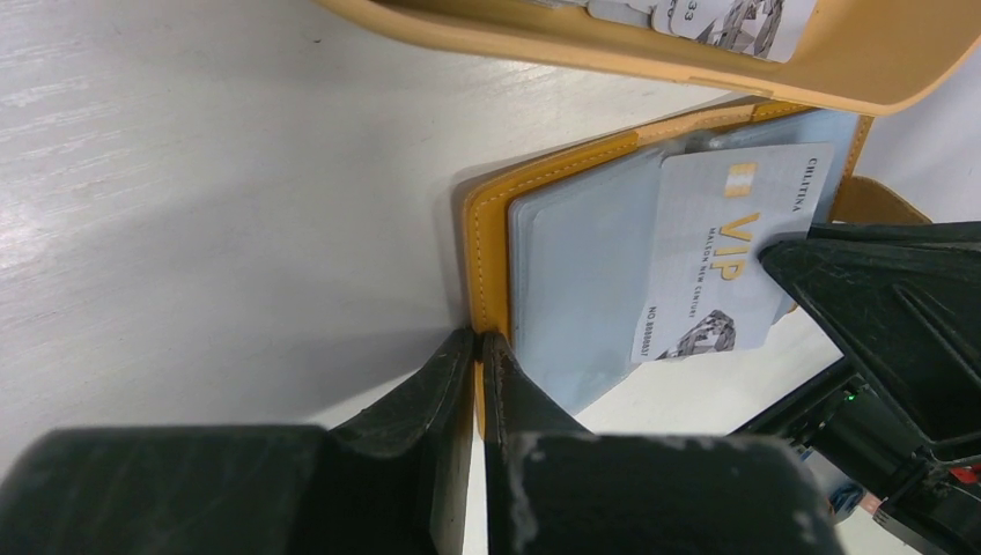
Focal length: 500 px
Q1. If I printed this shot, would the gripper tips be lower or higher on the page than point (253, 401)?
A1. higher

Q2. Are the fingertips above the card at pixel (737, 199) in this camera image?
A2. no

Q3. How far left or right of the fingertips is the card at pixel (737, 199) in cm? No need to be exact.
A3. 8 centimetres right

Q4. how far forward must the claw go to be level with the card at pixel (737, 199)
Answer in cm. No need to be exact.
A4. 4 centimetres

